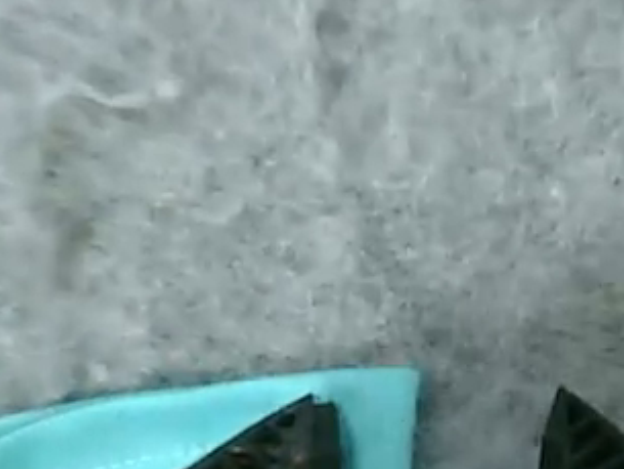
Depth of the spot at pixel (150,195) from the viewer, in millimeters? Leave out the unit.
127

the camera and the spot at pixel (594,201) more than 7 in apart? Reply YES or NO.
NO

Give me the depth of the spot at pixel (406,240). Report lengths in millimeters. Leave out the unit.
123

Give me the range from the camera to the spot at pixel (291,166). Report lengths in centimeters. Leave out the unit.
12

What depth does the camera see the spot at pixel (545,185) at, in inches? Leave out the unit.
5

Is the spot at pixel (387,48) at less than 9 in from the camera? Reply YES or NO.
YES

